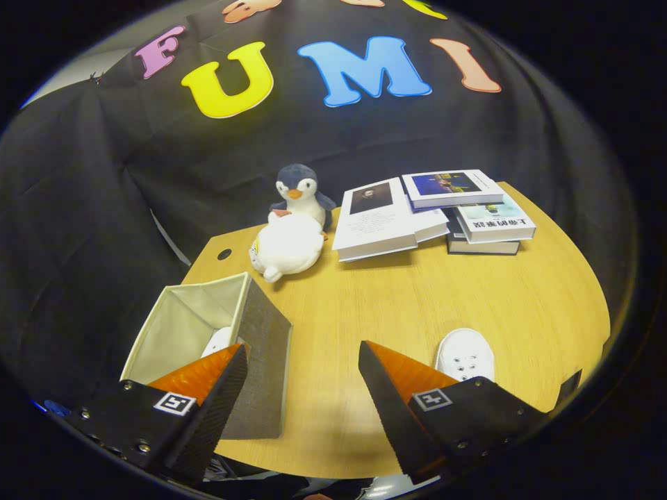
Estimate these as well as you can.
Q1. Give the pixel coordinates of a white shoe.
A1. (x=217, y=342)

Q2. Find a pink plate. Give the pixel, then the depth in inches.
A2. not in view

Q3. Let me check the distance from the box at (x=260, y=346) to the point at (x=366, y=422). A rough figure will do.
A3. approximately 8 inches

